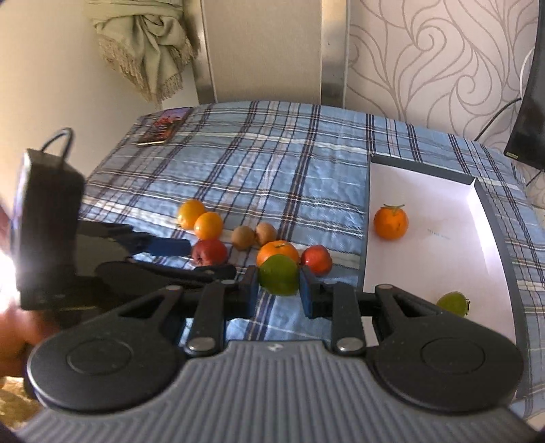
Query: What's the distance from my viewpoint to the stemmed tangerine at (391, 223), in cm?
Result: 24.3 centimetres
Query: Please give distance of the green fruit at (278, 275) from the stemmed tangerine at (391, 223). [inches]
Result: 6.3 inches
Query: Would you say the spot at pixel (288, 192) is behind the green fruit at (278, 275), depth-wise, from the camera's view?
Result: yes
